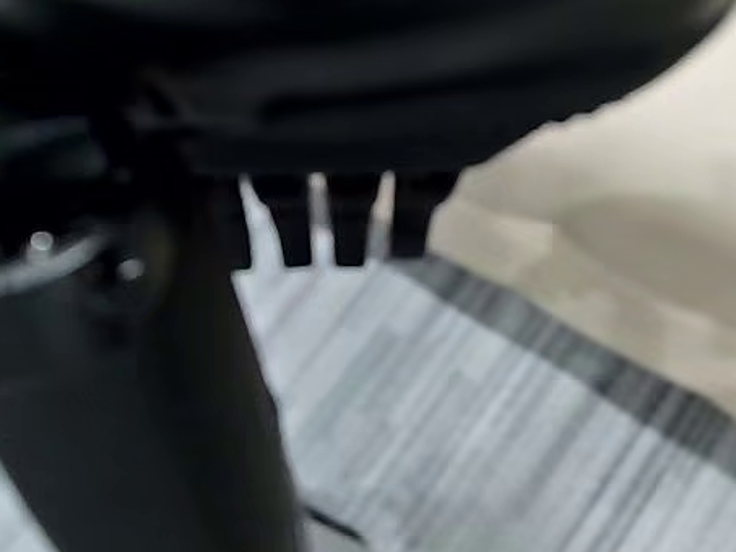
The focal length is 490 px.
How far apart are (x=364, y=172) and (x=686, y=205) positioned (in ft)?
0.730

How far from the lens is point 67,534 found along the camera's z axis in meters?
0.087

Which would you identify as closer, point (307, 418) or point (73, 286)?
point (73, 286)

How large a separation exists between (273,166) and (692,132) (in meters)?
0.219

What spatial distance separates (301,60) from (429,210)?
0.075 metres

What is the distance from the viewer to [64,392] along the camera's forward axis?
7.0 centimetres

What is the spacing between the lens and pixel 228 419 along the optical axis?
0.090m

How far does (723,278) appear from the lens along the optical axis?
0.252 metres

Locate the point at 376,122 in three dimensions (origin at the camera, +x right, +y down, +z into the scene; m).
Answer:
(0.001, -0.019, 0.060)

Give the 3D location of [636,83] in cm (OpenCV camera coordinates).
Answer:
(3.1, -2.2, 5.8)

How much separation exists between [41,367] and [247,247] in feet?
0.247

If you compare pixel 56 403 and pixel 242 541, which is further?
pixel 242 541

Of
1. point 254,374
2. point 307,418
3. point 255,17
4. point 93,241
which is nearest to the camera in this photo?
point 255,17

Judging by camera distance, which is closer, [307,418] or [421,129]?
[421,129]

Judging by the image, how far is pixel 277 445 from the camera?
0.106 m

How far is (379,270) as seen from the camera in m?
0.634

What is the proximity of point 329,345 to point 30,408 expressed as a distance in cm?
55.6

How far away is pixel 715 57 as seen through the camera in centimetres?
20.7

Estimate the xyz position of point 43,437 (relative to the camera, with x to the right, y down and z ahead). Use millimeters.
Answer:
(-50, 25, 74)

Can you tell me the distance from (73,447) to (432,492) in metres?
0.529

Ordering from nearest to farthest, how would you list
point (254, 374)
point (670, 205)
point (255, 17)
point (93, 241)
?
point (255, 17) < point (93, 241) < point (254, 374) < point (670, 205)

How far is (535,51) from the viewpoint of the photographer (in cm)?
5.1

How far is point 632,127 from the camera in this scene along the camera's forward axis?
231mm
